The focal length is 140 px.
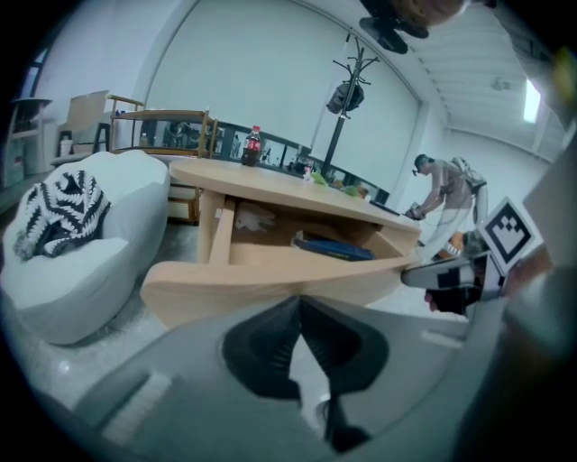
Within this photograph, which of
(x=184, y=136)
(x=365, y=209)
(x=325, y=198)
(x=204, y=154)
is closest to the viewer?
(x=325, y=198)

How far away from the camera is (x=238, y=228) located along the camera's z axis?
0.843ft

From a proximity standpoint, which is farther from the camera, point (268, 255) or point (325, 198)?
point (325, 198)

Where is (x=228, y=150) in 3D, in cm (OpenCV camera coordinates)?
(-59.5, -71.5, 109.3)

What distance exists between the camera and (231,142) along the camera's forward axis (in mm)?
1065

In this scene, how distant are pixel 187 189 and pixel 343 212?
1.097 metres

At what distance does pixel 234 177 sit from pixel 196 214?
0.750 m

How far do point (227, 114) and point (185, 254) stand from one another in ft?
3.798

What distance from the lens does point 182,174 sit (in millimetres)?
151

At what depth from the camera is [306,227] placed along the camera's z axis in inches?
14.08

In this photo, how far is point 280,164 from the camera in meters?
1.425

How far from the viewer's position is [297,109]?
1.045 m

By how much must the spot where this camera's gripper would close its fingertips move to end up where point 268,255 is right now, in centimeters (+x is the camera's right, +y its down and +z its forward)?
(-4.8, -0.6, 10.9)

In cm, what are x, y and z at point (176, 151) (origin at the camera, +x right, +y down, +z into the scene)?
(-61.0, -39.9, 52.4)

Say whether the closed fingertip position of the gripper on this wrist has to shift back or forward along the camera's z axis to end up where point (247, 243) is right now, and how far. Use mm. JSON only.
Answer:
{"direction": "forward", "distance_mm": 121}

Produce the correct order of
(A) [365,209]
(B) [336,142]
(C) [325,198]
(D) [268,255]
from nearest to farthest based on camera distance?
(D) [268,255]
(C) [325,198]
(A) [365,209]
(B) [336,142]

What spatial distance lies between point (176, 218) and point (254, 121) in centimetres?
101.6

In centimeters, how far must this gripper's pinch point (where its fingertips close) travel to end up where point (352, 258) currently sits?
20.5

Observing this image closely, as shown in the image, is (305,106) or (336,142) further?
(305,106)

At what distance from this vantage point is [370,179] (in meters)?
1.707

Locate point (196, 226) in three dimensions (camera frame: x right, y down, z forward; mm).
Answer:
(-604, -7, 753)

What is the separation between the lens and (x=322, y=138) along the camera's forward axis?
4.113 ft

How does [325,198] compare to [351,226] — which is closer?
[325,198]

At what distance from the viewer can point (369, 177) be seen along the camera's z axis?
66.28 inches

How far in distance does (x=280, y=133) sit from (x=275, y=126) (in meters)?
0.084

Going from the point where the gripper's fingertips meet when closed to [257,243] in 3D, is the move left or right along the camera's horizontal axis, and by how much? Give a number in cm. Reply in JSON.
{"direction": "left", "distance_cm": 7.2}

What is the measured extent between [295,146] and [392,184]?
5.669 ft
